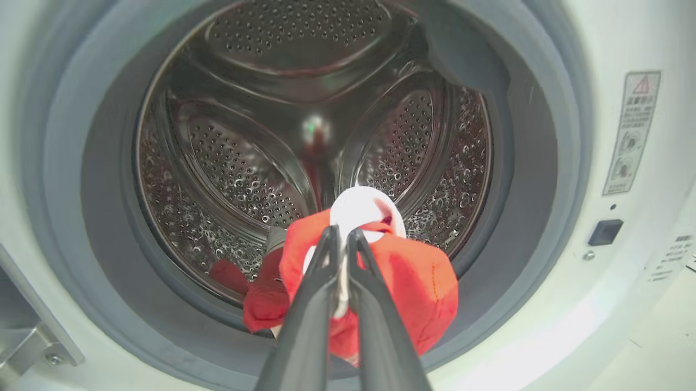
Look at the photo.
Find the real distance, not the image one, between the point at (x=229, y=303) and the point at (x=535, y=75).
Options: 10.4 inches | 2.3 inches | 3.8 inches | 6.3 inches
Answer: 10.4 inches
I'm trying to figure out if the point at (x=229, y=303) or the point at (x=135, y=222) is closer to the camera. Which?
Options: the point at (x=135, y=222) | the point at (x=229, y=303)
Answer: the point at (x=135, y=222)
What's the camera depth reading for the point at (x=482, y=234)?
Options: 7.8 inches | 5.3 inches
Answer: 7.8 inches
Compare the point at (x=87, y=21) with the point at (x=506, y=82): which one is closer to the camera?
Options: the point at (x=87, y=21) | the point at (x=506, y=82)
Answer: the point at (x=87, y=21)
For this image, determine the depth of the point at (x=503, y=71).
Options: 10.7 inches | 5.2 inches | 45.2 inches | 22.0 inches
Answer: 5.2 inches
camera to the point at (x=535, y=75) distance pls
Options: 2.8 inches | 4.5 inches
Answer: 4.5 inches
